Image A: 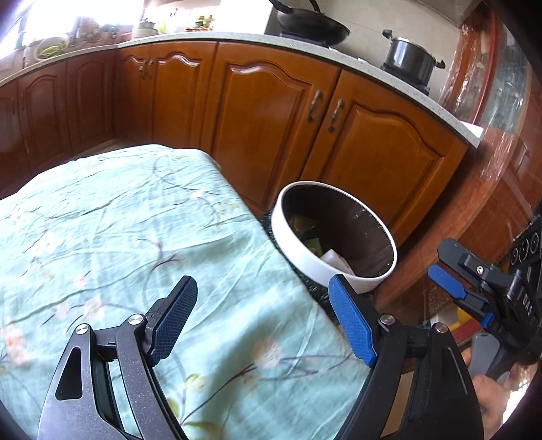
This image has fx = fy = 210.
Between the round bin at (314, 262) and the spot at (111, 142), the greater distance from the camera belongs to the spot at (111, 142).
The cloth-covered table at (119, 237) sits 0.209 meters from the camera.
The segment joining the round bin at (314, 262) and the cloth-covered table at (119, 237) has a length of 0.230 meters.
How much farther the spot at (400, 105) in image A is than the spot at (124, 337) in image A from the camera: 0.364 meters.
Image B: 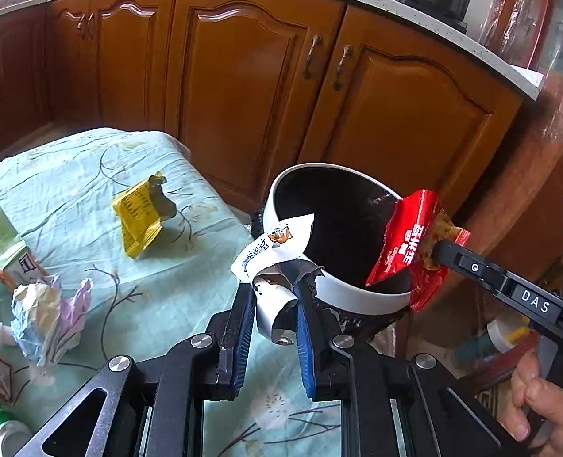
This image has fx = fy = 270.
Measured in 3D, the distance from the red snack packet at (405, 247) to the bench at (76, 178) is 0.349 meters.
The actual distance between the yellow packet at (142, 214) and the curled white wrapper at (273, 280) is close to 0.140 meters.
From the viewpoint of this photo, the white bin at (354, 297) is 0.212 meters away.
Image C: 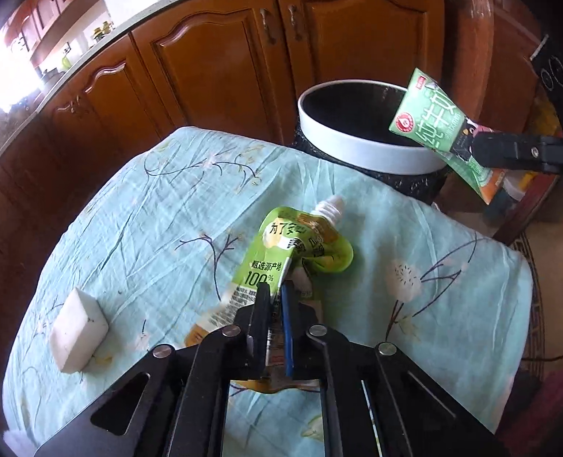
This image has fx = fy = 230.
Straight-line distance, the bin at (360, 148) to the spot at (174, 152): 0.238 meters.
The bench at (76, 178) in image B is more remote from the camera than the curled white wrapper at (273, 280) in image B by 0.135 meters.
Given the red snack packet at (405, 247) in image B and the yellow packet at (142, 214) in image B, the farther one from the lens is the yellow packet.
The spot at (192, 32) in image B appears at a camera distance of 0.565 meters.
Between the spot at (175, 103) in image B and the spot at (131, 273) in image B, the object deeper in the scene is the spot at (175, 103) in image B.
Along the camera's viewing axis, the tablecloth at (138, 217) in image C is 0.220 meters out.
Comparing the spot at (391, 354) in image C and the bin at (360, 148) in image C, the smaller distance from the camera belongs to the spot at (391, 354) in image C.
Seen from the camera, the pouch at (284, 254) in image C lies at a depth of 0.125 meters.
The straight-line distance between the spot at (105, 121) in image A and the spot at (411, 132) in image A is 1.686 meters.
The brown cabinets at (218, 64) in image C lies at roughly 0.512 meters from the camera.
